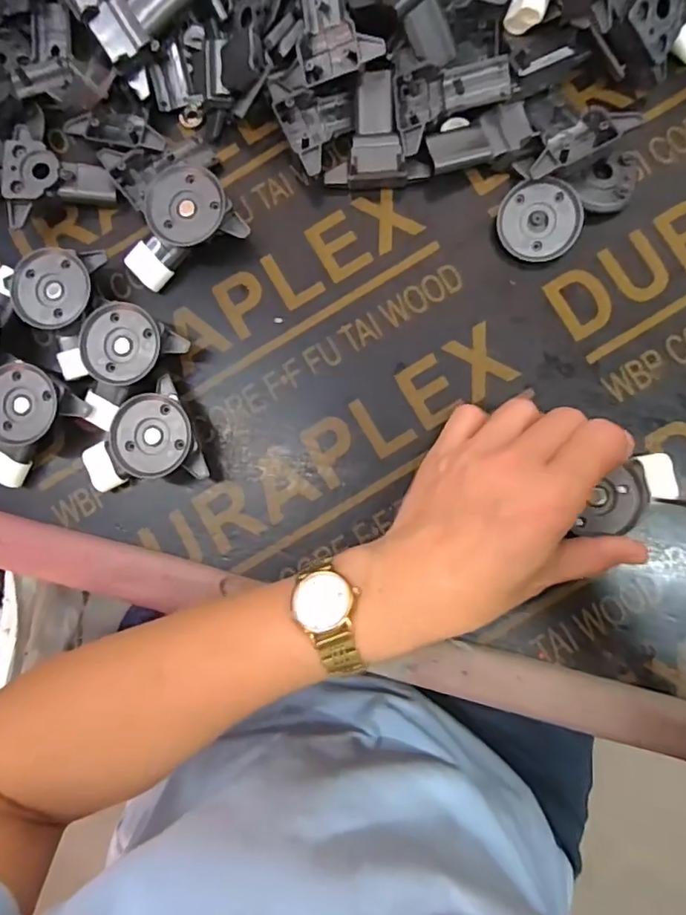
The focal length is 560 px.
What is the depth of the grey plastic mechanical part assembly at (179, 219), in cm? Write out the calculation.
Edges: (123, 263), (227, 196)
Physical size: about 6.8 cm
Apparent size = sqrt((227 - 123)^2 + (263 - 196)^2) = 124 px
Depth = focal length * physical size / apparent size = 560 * 6.8 / 124 = 30.7 cm
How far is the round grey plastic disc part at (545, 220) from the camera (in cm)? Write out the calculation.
Edges: (495, 219), (584, 219)
Physical size: about 4.9 cm
Apparent size = 584 - 495 = 89 px
Depth = focal length * physical size / apparent size = 560 * 4.9 / 89 = 30.8 cm
